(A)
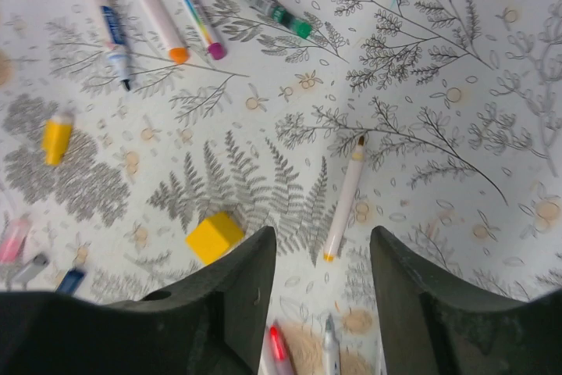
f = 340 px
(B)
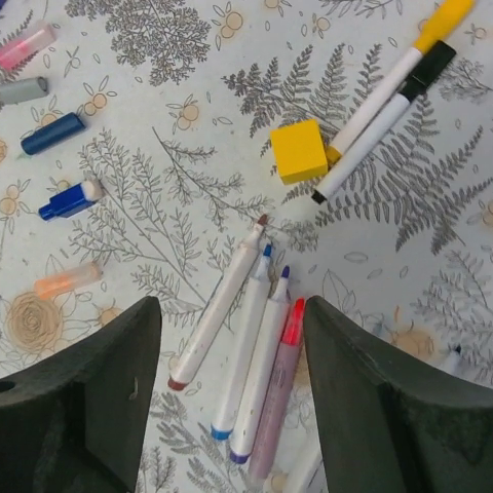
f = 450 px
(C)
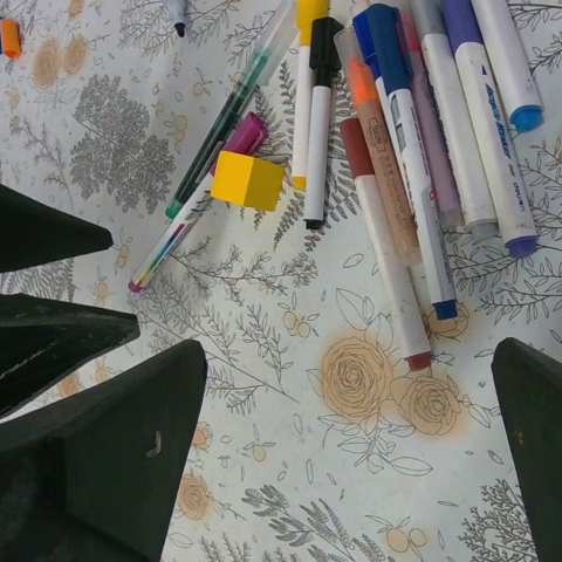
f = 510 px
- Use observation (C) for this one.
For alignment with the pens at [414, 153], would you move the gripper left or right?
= right
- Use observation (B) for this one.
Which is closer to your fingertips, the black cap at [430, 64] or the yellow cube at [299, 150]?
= yellow cube
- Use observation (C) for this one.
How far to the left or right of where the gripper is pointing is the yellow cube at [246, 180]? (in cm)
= left: 5
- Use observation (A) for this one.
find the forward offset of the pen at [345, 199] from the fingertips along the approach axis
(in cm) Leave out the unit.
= 6
